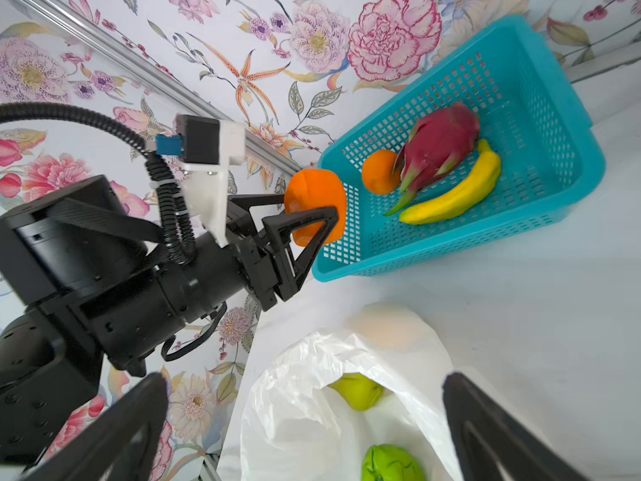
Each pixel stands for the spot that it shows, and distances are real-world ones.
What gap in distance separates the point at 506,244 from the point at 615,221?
0.094 m

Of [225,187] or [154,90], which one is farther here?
[154,90]

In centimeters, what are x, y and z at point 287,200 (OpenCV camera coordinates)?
(-3.4, -3.8, 27.9)

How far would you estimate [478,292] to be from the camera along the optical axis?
0.380m

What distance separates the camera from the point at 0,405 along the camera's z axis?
0.155 m

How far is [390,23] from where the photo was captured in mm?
419

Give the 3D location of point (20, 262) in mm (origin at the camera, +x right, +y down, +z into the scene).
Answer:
(-177, 12, 155)

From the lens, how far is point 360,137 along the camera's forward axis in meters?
0.518

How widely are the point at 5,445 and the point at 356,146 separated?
53.2 cm

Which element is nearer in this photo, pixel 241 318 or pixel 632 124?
pixel 632 124

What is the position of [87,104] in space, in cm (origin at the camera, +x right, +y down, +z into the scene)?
(-48.5, -26.4, 54.4)

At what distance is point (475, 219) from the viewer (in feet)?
1.351

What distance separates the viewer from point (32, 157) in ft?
1.603

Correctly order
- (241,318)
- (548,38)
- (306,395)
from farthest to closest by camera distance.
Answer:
(241,318) > (548,38) > (306,395)

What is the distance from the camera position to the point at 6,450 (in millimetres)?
162

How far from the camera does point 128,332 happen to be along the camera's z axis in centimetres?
19.5

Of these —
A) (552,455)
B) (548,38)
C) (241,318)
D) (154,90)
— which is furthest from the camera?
(241,318)

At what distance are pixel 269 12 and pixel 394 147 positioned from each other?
29.8 cm

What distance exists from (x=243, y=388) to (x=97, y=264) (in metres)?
0.589

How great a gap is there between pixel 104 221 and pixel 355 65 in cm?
47.7

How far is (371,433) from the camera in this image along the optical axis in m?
0.407

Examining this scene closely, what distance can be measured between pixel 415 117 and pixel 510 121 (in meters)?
0.130

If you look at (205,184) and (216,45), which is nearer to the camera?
(205,184)
